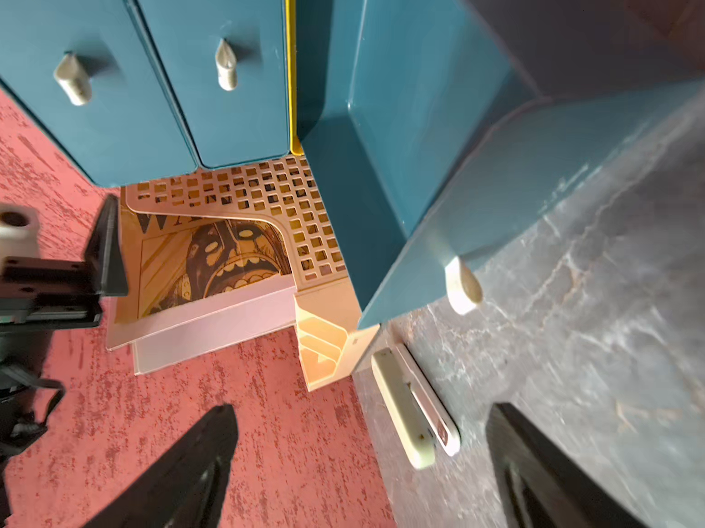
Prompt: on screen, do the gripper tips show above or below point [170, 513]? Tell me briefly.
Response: In the frame, the gripper tips are above point [170, 513].

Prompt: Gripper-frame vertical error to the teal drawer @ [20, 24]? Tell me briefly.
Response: Shift 4.4 inches up.

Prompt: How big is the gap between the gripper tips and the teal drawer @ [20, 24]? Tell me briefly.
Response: Approximately 8.6 inches.

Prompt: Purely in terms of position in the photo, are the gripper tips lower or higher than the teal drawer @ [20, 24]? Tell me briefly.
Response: In the photo, the gripper tips appear lower than the teal drawer @ [20, 24].

